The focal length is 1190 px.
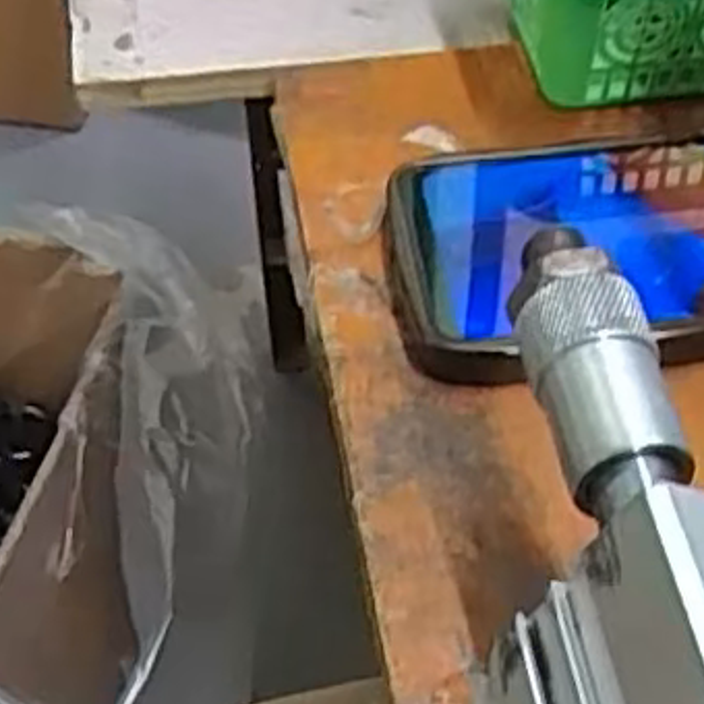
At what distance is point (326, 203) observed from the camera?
35.6 centimetres

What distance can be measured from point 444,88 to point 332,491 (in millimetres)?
952

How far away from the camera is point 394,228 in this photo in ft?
1.121

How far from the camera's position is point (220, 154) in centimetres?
158.0

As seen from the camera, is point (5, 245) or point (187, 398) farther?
point (5, 245)

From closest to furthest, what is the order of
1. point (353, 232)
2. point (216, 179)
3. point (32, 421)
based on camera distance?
point (353, 232), point (32, 421), point (216, 179)

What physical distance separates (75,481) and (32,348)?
0.217 meters

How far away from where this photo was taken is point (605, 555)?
164mm

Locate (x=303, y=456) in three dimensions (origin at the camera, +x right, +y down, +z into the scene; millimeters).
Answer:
(-54, 118, 1313)

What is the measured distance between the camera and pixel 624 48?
14.67 inches

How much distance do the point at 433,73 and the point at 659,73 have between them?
72 millimetres

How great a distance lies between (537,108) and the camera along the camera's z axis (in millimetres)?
389

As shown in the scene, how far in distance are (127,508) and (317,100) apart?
0.283 metres

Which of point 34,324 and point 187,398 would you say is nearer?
point 187,398

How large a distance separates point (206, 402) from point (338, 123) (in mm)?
291

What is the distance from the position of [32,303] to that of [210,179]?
2.741 ft

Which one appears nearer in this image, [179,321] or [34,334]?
[179,321]

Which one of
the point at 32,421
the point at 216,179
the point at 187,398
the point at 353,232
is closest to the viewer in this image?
the point at 353,232

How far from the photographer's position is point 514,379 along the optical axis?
0.303m

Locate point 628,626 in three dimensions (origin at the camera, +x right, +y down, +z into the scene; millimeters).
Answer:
(38, 38, 160)

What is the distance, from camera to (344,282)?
1.099 ft

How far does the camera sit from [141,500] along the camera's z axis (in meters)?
0.596

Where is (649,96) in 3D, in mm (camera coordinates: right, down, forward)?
(93, -78, 390)
